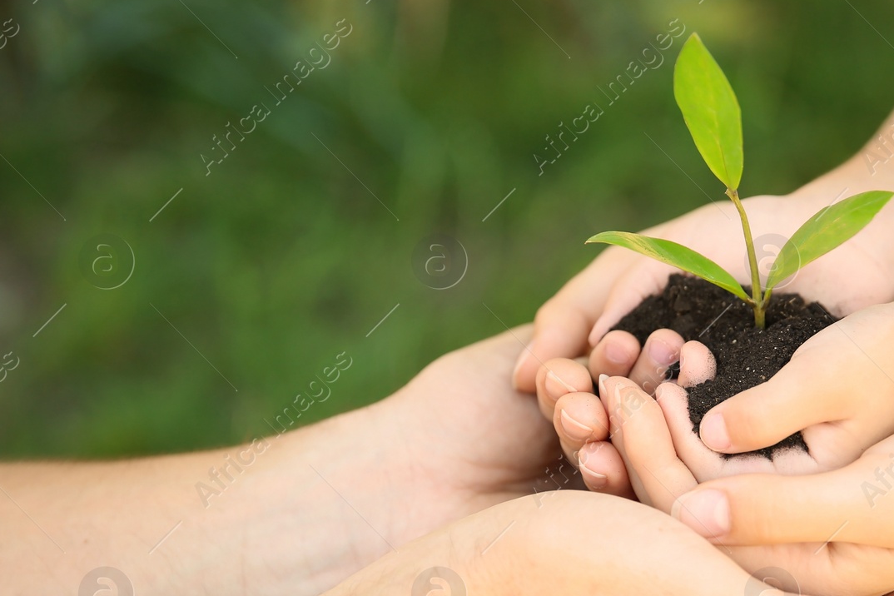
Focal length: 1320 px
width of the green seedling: 95 millimeters
